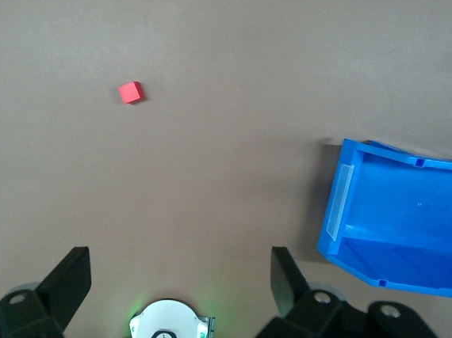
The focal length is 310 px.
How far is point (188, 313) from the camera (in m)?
0.721
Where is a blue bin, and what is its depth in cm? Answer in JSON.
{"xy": [387, 226], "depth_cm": 66.9}
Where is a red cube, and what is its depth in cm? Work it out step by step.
Pixel: (130, 92)
Opposite edges: (120, 96), (141, 88)
Apparent size = sqrt((141 - 120)^2 + (96 - 88)^2) = 22 px
Real size: about 4.5 cm
Depth = focal length * real size / apparent size = 310 * 4.5 / 22 = 63.4 cm
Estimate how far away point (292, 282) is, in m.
0.118
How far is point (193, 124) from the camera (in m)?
0.644
